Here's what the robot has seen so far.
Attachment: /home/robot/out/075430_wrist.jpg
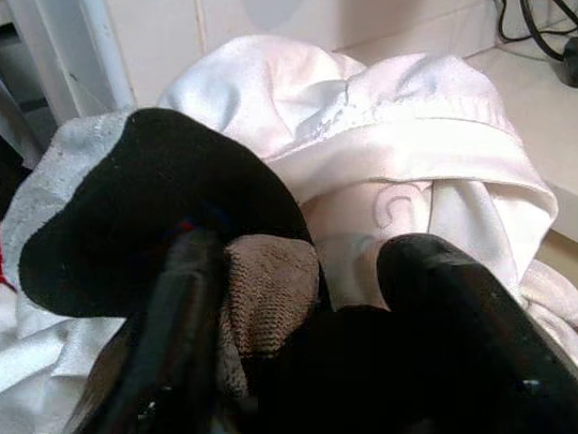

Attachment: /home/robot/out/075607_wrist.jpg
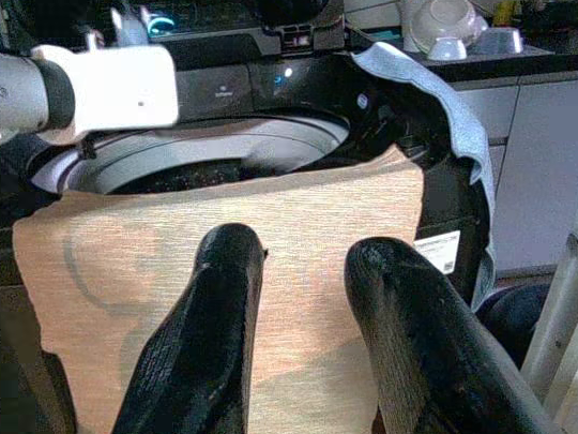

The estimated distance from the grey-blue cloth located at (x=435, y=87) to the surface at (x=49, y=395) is 508 millimeters.
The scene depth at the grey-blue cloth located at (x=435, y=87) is 445 millimeters.
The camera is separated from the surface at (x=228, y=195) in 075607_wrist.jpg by 346 millimeters.
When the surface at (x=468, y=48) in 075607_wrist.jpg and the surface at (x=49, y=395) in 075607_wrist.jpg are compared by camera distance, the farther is the surface at (x=468, y=48) in 075607_wrist.jpg.
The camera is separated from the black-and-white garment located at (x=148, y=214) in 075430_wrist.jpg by 95 millimeters.
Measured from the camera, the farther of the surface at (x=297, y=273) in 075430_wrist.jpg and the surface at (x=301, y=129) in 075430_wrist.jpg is the surface at (x=301, y=129) in 075430_wrist.jpg.
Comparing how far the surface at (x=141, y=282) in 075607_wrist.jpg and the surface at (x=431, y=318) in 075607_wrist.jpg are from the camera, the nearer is the surface at (x=431, y=318) in 075607_wrist.jpg.
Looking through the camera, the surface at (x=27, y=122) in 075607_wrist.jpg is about 248 millimeters away.
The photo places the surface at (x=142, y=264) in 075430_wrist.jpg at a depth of 92 millimeters.
